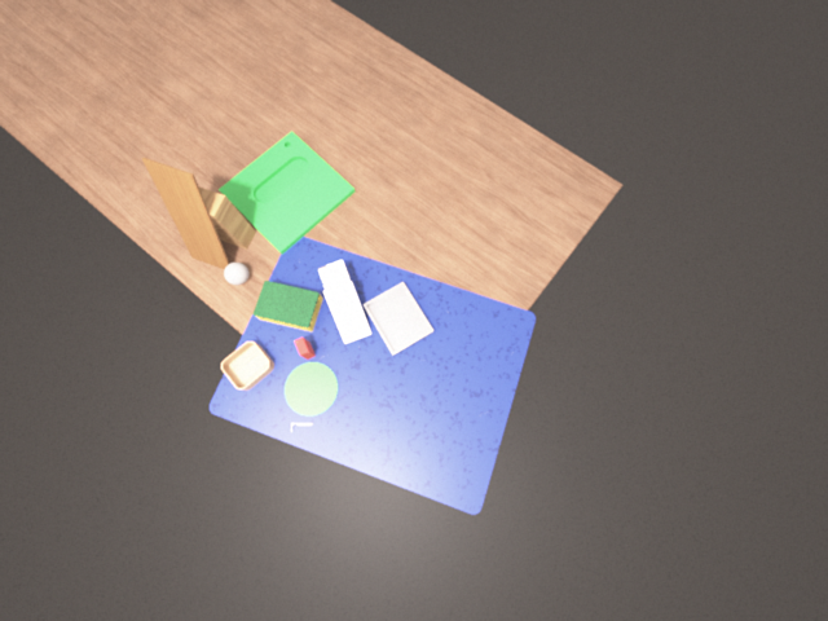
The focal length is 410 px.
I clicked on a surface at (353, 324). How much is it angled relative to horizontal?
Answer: 36 degrees.
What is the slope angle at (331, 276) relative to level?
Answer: 0 degrees.
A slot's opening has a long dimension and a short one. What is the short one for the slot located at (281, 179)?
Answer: 4.7 cm.
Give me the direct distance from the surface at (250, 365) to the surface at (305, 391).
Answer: 11.5 cm.
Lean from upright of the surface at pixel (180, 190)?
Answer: 20 degrees.
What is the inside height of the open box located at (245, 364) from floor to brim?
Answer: 2.5 cm.
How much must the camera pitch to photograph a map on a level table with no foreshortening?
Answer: 15 degrees.
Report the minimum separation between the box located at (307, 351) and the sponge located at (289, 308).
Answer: 2.0 cm.
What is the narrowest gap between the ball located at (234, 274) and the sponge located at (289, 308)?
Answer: 4.1 cm.
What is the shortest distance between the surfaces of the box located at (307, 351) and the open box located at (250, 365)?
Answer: 5.8 cm.
